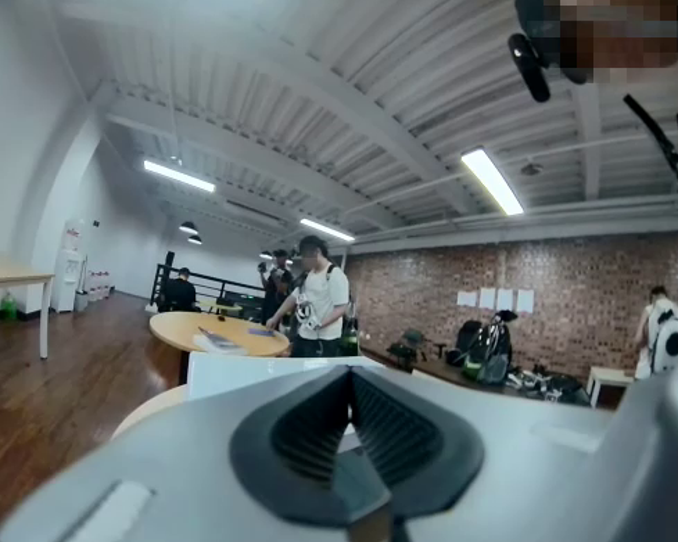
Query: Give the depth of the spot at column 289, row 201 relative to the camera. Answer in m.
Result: Maybe 4.04 meters.
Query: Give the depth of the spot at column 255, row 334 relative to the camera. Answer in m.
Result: Maybe 1.36 meters.
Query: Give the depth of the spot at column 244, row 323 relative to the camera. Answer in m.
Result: Maybe 1.61 meters.
